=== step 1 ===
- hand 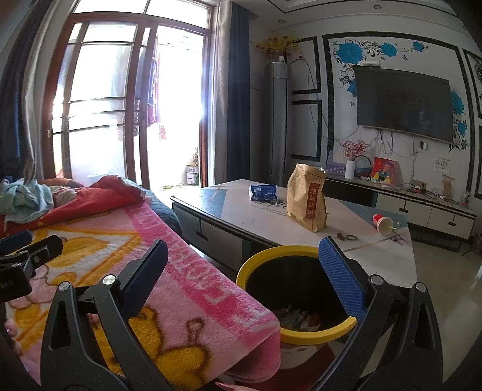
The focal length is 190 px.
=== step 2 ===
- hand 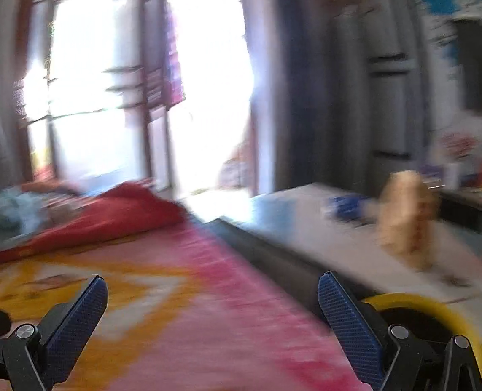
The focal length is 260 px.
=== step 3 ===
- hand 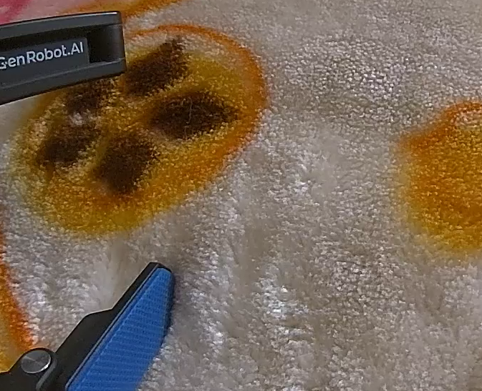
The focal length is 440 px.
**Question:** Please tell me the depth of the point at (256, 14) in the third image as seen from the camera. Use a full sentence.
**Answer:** The camera's distance to the point at (256, 14) in the third image comes out to 16.7 centimeters.

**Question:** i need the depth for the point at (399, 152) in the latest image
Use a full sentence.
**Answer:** The estimated depth of the point at (399, 152) in the latest image from the camera is 12.2 centimeters.

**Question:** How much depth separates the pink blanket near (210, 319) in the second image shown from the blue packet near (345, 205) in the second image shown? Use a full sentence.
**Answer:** The blue packet near (345, 205) in the second image shown is farther from the camera than the pink blanket near (210, 319) in the second image shown by 71.1 centimeters.

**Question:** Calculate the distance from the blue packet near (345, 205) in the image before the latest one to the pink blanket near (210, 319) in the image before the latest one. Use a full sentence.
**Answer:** The direct distance between the blue packet near (345, 205) in the image before the latest one and the pink blanket near (210, 319) in the image before the latest one works out to 85.9 centimeters.

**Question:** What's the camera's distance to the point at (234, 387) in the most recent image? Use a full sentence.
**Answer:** Along the camera's viewing axis, the point at (234, 387) in the most recent image is 10.2 centimeters out.

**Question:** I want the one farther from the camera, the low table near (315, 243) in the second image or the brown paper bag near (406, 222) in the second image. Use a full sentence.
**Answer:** Between the low table near (315, 243) in the second image and the brown paper bag near (406, 222) in the second image, the one lying at greater depth is the low table.

